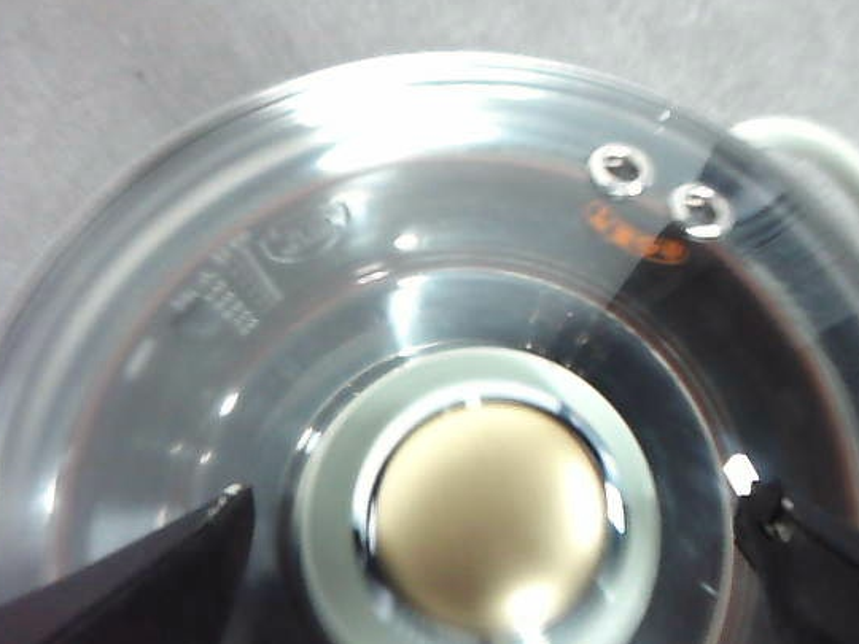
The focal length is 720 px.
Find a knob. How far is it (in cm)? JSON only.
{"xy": [485, 519], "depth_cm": 12.4}
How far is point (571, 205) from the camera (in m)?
0.222
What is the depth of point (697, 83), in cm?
36.7
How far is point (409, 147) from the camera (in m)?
0.208
